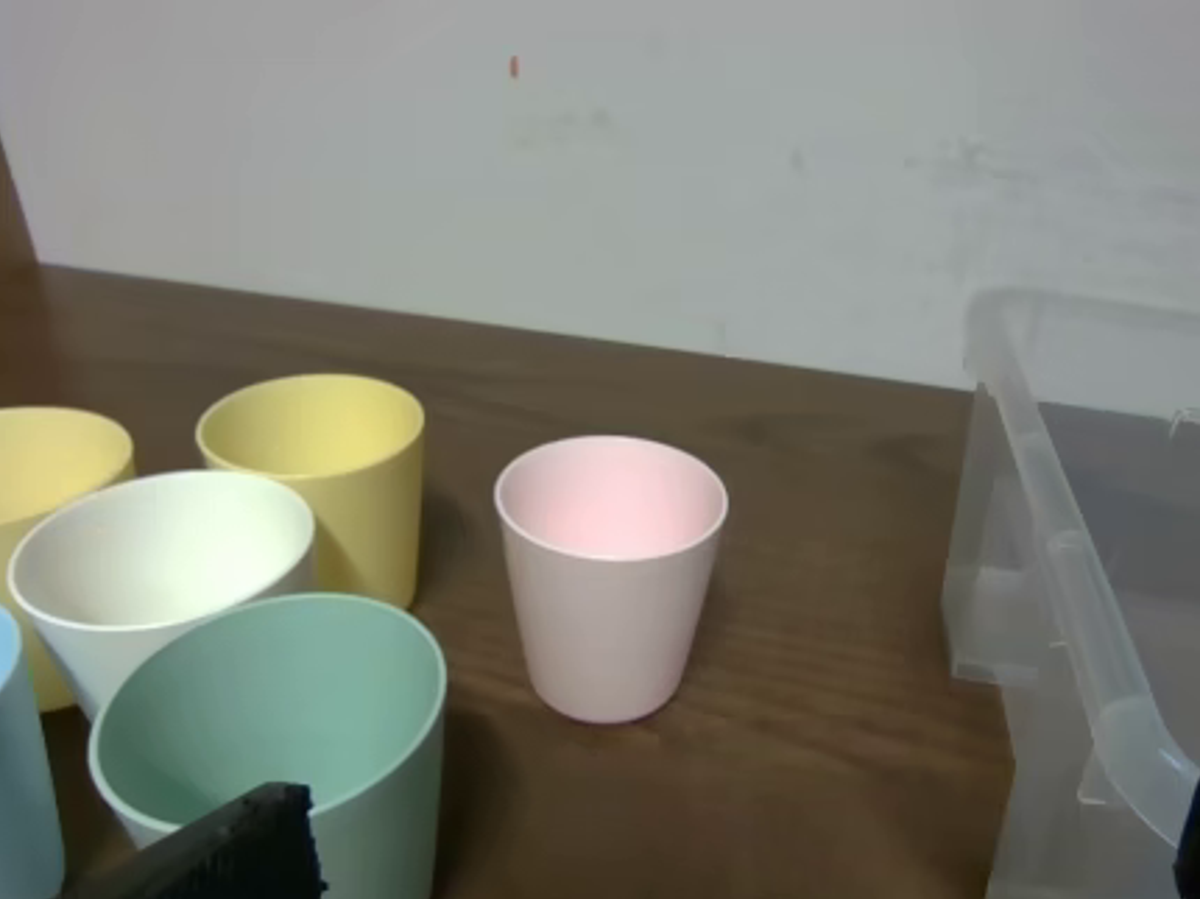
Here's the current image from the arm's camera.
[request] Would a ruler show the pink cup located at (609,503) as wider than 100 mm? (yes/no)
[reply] No
